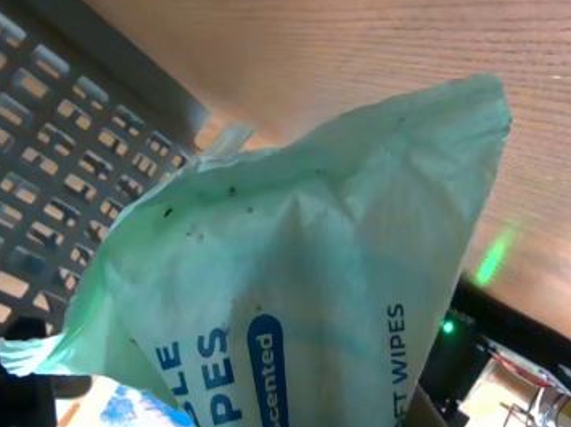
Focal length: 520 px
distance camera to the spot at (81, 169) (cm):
42.7
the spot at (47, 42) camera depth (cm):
39.5
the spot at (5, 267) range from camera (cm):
41.3
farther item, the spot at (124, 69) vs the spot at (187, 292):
spot at (124, 69)
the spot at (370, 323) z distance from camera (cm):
6.7
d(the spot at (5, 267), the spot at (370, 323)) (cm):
41.5
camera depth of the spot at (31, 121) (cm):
39.8
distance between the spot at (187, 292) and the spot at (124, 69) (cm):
40.9
